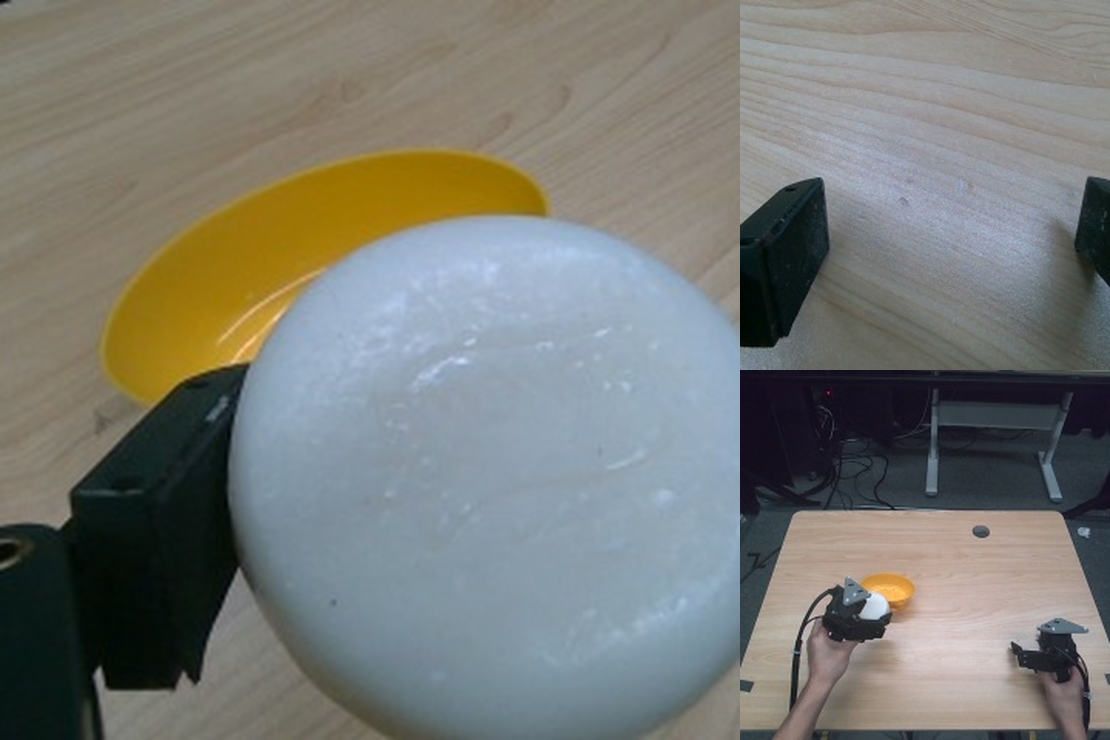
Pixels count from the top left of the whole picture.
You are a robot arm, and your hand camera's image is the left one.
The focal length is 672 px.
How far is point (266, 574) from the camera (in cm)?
7.3
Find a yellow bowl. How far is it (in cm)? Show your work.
Location: (278, 263)
Endpoints: (102, 350), (492, 157)
Size in the image = sqrt((492 - 102)^2 + (350 - 157)^2) = 435 px
Actual size: about 12.2 cm
Distance = focal length * actual size / size in the image = 672 * 12.2 / 435 = 18.8 cm
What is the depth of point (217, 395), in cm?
8.7
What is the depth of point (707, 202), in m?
0.264
